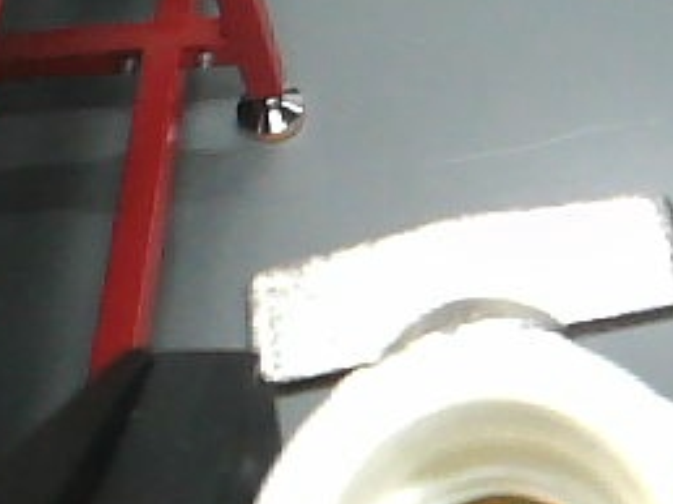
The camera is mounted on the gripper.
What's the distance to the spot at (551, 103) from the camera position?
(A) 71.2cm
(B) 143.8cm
B
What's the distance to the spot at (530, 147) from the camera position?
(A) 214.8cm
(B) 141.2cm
B
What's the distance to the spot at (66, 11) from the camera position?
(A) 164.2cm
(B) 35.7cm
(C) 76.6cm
A
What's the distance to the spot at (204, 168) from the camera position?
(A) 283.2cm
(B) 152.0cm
B
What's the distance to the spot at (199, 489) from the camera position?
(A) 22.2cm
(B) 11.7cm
B
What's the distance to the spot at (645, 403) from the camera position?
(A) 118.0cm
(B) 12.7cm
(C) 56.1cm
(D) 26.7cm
B
